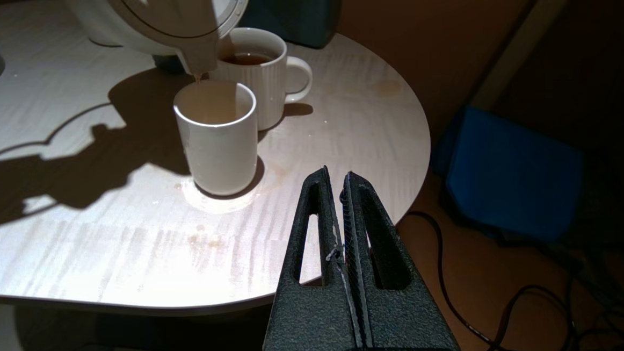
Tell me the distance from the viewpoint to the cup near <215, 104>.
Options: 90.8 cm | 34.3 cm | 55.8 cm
34.3 cm

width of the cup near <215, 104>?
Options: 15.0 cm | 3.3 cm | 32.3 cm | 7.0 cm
7.0 cm

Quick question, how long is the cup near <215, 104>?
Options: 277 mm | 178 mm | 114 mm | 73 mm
114 mm

